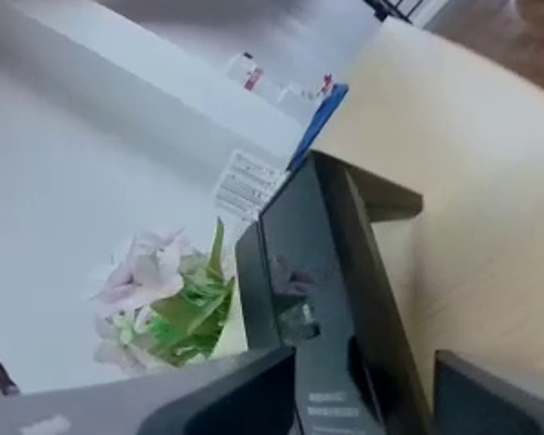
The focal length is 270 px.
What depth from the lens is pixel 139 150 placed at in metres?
1.301

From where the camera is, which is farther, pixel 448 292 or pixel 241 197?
pixel 241 197

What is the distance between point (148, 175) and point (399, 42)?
113.6 cm

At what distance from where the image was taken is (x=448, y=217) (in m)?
0.147

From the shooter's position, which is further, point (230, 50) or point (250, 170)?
point (230, 50)

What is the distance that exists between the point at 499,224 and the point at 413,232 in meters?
0.066

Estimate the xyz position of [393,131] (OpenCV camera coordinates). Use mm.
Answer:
(129, -96, 272)

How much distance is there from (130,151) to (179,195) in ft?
1.038

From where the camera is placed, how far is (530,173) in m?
0.100

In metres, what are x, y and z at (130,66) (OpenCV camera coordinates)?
(-0.694, -0.677, 1.204)

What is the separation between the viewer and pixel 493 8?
128.4cm

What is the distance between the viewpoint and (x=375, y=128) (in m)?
0.324

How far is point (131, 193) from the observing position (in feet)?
3.756

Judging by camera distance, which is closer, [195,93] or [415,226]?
[415,226]

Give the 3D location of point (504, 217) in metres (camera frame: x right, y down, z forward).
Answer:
(0.119, 0.000, 0.107)

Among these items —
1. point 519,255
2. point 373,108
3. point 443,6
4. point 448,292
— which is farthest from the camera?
point 443,6

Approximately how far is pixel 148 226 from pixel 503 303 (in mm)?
1160

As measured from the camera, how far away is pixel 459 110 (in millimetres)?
179

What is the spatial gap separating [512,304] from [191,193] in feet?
4.304

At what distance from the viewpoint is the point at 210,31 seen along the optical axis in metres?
2.660

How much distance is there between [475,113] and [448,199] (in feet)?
0.251

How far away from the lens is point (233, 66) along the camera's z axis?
182.8 centimetres

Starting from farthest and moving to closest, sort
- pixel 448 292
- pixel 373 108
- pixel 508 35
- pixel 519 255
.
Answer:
pixel 508 35, pixel 373 108, pixel 448 292, pixel 519 255
